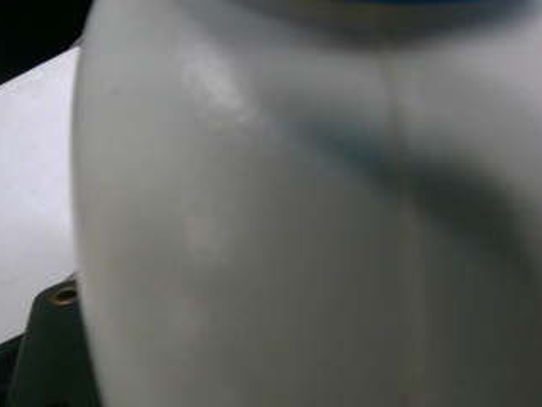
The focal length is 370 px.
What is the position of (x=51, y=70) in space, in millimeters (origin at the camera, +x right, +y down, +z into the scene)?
(-219, -133, 349)

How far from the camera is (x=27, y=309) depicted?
0.212 meters

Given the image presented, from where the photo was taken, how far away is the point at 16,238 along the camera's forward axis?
0.783ft

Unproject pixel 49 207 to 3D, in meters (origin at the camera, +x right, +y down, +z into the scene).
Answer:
(-0.162, 0.003, 0.256)

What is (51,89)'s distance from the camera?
1.091 ft

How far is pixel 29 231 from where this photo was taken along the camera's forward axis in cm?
24.3

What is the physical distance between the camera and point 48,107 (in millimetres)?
318

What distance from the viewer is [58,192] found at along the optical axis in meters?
0.265

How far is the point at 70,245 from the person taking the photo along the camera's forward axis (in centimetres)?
24.1

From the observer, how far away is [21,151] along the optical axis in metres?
0.284

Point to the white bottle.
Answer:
(307, 212)
